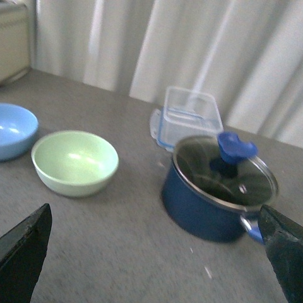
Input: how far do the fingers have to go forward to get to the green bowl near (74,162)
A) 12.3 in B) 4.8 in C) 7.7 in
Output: A) 12.3 in
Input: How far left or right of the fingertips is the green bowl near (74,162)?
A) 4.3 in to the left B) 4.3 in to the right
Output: A) 4.3 in to the left
